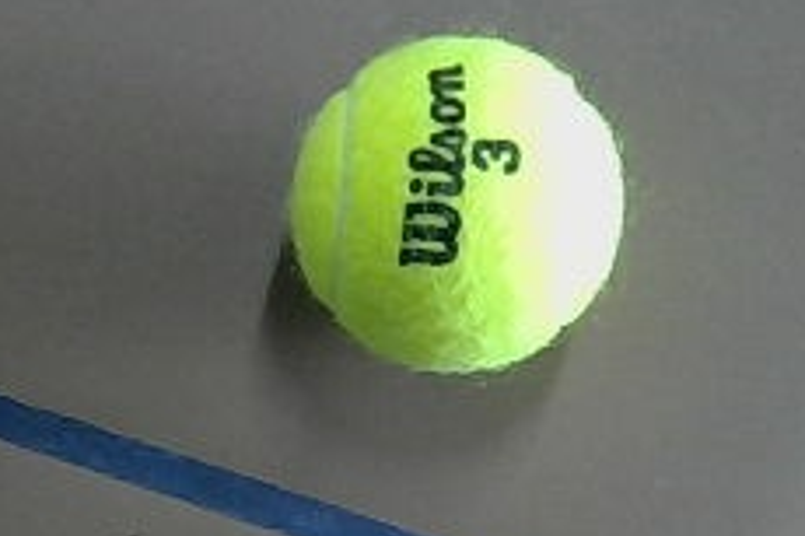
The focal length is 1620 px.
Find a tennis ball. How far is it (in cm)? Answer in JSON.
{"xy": [456, 194], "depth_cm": 30.7}
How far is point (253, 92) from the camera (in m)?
0.371
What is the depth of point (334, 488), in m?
0.371
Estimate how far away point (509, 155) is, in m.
0.308
